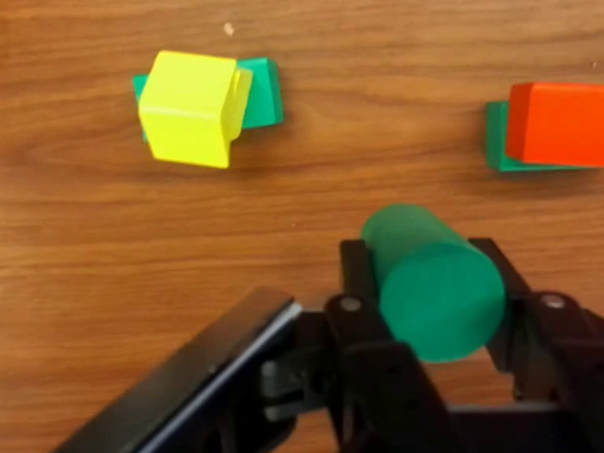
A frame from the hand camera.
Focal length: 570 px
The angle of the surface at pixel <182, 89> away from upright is 49°.
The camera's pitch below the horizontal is 76°.
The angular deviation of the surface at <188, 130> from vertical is 49°.
